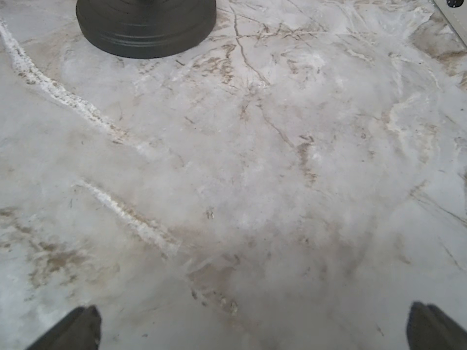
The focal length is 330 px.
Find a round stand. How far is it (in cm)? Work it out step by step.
Location: (138, 25)
Endpoints: (76, 13), (216, 8)
Apparent span = √((216 − 76)² + (13 − 8)²) = 140 px
Real span ≈ 10.4 cm
Depth = focal length × real span ÷ apparent span = 330 × 10.4 ÷ 140 = 24.5 cm
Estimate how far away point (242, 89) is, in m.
0.234
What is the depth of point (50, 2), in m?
0.272
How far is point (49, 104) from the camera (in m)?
0.210
